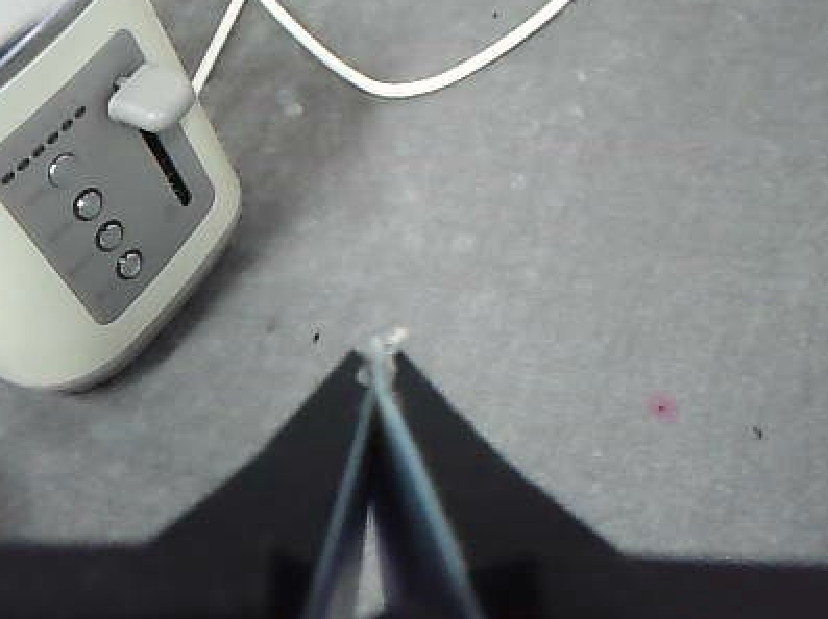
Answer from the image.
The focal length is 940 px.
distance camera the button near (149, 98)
Close to 373 mm.

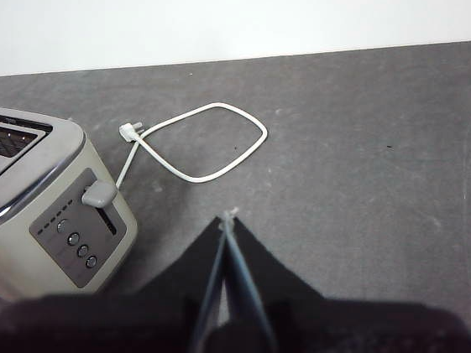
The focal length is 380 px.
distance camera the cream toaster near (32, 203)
Close to 339 mm.

